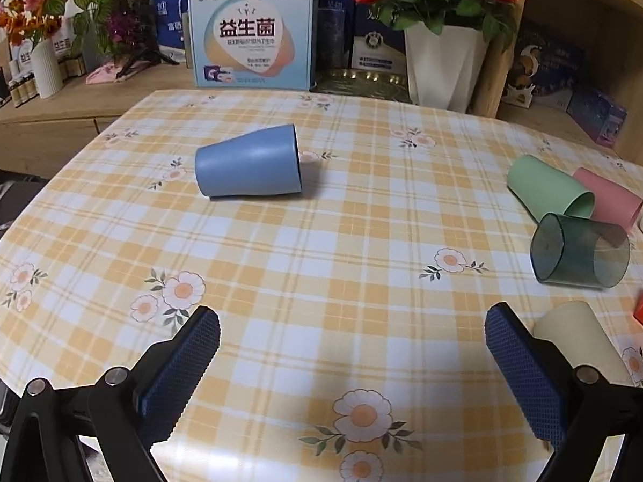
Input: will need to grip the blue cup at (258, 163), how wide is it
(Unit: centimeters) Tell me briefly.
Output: 6.2 cm
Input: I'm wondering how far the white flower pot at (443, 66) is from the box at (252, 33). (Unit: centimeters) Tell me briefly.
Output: ~38.4 cm
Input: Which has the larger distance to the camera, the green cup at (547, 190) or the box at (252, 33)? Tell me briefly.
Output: the box
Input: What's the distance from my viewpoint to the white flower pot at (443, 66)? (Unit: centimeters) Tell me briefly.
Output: Close to 53.1 cm.
